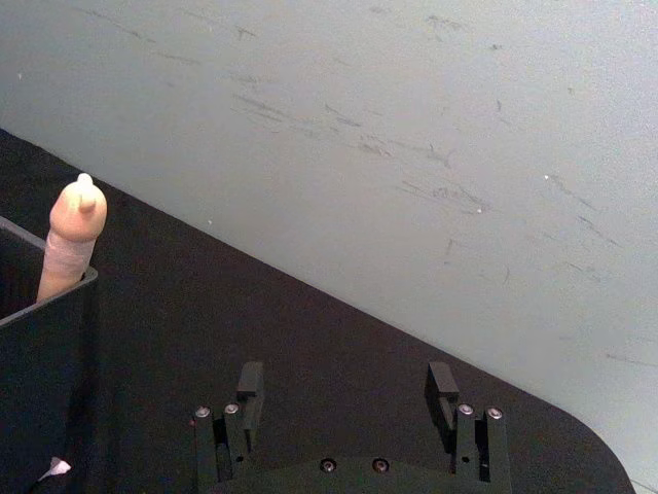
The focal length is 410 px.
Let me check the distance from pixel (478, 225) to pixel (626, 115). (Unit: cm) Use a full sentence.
A straight line from pixel (478, 225) to pixel (626, 115) would be 14.2 centimeters long.
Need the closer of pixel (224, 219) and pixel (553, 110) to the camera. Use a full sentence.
In the comparison between pixel (224, 219) and pixel (553, 110), the closer to the camera is pixel (553, 110).
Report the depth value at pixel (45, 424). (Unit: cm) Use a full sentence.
The camera is separated from pixel (45, 424) by 18.7 centimeters.
